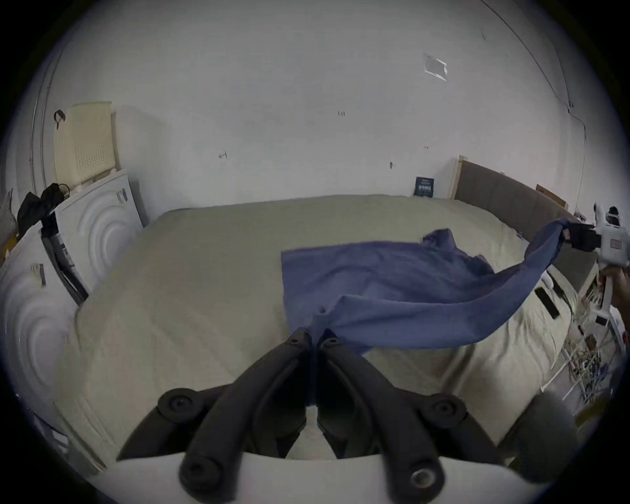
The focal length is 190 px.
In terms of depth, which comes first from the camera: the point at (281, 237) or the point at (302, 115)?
the point at (281, 237)
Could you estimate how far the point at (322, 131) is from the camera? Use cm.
85.9 cm
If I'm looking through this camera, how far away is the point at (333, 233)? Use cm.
61.5 cm
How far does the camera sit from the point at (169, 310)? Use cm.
32.5 cm
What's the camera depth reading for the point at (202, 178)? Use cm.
86.8 cm
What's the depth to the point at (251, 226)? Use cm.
66.9 cm
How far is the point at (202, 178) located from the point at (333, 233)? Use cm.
81.8 cm
